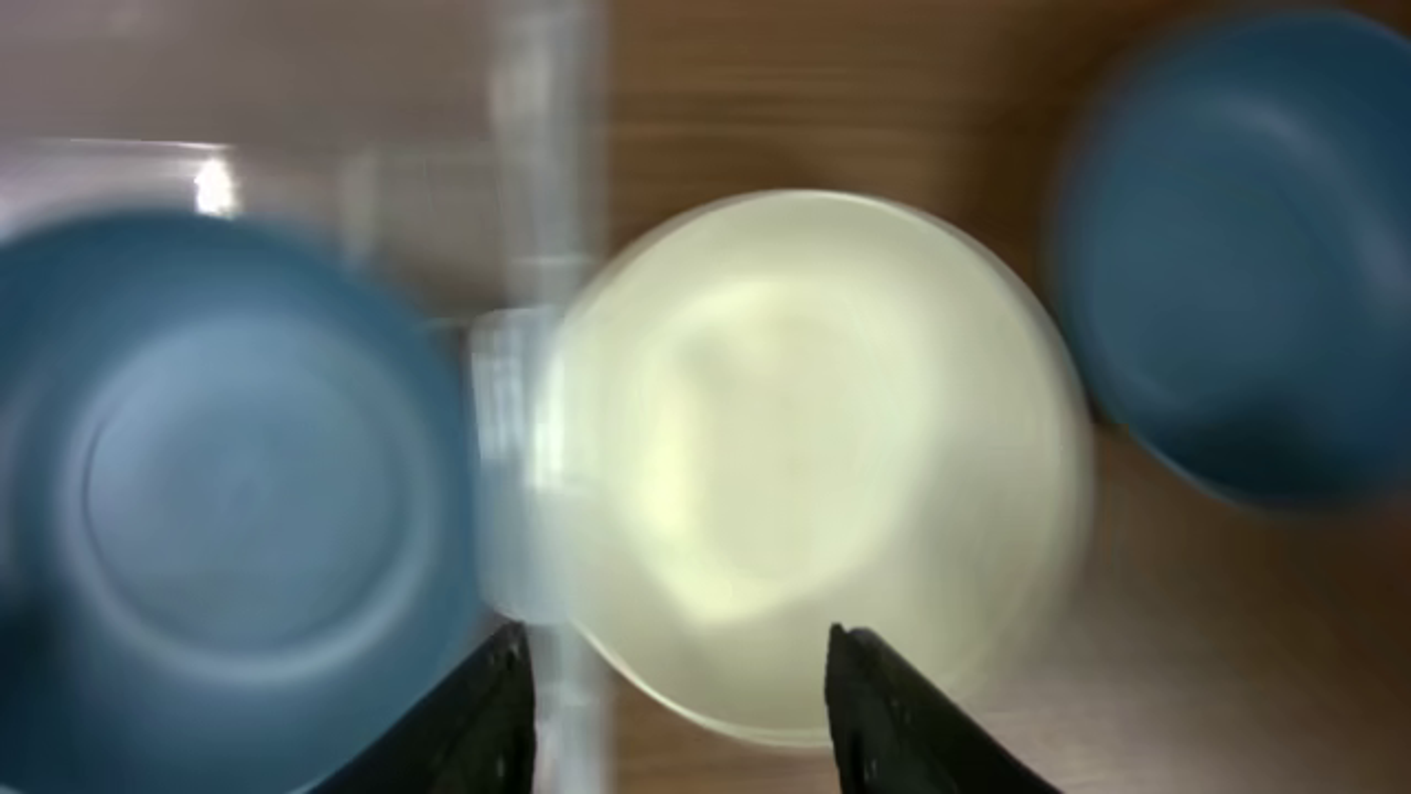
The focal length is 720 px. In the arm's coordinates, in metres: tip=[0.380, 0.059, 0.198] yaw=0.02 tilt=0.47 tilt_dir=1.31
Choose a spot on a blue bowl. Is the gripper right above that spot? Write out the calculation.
Blue bowl: pixel (237, 587)
Where the gripper would land: (631, 486)
Offset right in the picture ≈ -0.151 m
Offset up in the picture ≈ -0.037 m
Picture right, in the arm's axes = (cos(yaw), sin(yaw)) = (cos(0.02), sin(0.02)) = (1.000, 0.020)
Picture up, in the arm's axes = (-sin(yaw), cos(yaw)) = (-0.020, 1.000)
Move = offset right × picture right + offset up × picture up = -0.151 × (1.000, 0.020) + (-0.037) × (-0.020, 1.000) = (-0.150, -0.040) m
New position = tip + move = (0.380, 0.059) + (-0.150, -0.040) = (0.230, 0.019) m
Length of the move = √((-0.150)² + (-0.040)²) = 0.155 m
Lined up (within 0.02 m)? 0.155 ≥ 0.02, so no
